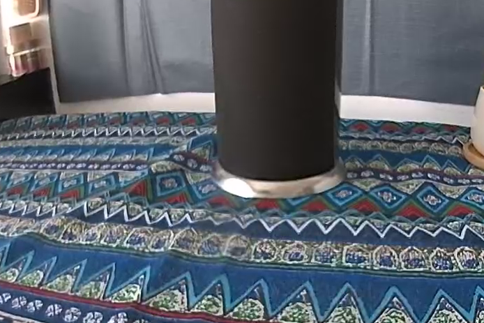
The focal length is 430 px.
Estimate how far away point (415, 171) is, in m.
0.379
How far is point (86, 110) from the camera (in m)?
0.720
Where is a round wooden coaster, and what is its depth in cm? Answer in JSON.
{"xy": [471, 151], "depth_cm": 41.5}
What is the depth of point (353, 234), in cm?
28.3
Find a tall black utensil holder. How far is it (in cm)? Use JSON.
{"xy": [277, 35], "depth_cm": 28.6}
